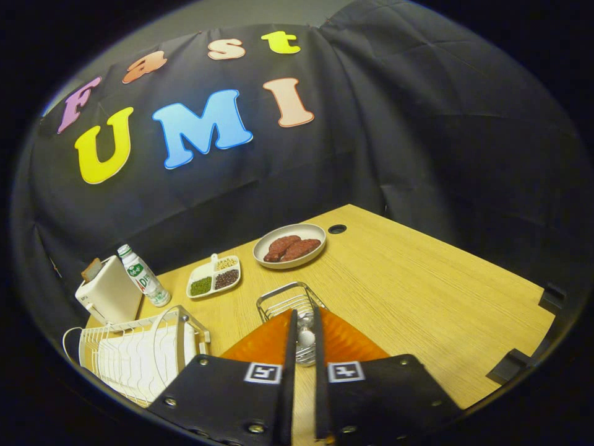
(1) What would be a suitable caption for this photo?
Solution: A gripper faces a wooden table set with food and kitchen items in front of a black backdrop with colorful letters.
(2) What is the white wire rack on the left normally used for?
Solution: It is normally used to hold washed dishes while they dry.
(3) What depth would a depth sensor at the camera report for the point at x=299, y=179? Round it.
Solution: That's 82 centimetres.
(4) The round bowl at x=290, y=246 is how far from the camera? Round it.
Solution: Estimated at 49 centimetres.
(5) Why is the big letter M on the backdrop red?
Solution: The big letter M is not red; it is blue.
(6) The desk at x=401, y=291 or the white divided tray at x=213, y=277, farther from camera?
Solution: The white divided tray is the farther one.
